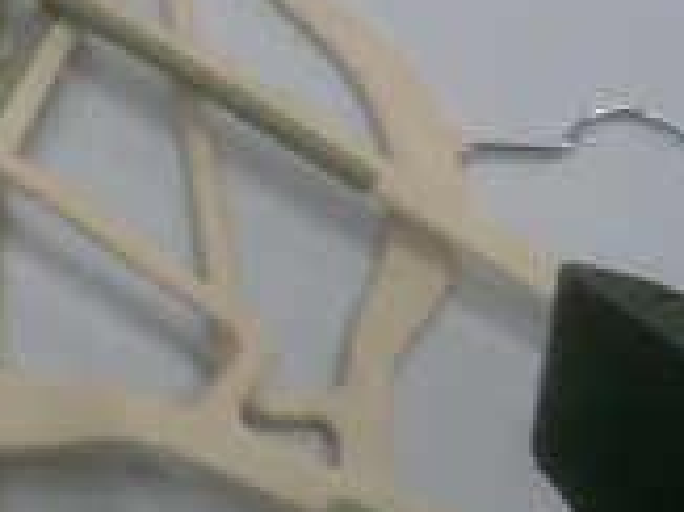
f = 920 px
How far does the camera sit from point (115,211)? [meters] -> 0.203 m
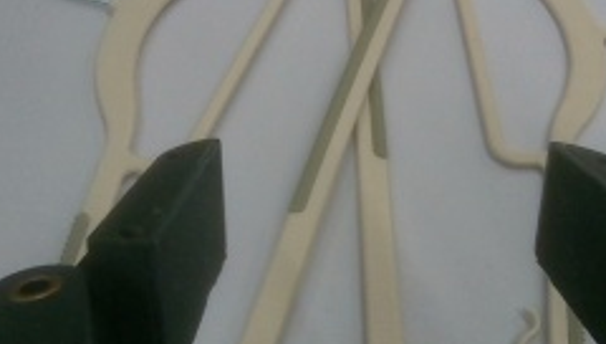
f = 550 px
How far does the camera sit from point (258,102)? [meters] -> 0.240 m
